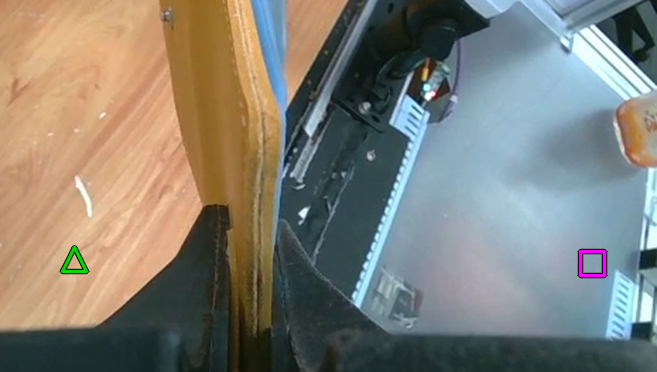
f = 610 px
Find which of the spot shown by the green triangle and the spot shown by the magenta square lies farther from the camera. the spot shown by the magenta square
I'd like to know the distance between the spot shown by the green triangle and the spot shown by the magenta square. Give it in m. 0.637 m
